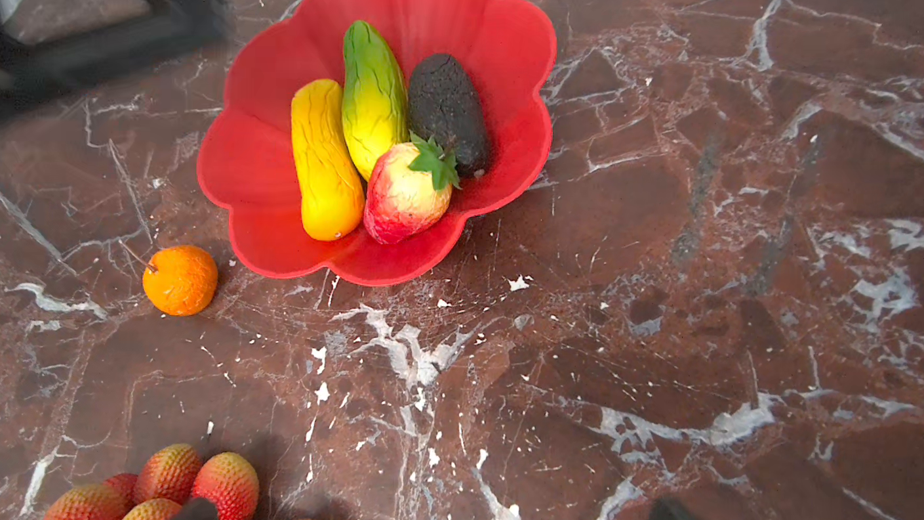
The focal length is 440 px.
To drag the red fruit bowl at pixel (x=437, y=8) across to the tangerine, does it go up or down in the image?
down
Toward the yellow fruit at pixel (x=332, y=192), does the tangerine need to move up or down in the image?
up
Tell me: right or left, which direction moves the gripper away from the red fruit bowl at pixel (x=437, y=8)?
left
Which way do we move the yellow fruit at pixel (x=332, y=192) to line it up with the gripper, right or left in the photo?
right
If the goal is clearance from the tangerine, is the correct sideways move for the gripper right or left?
right
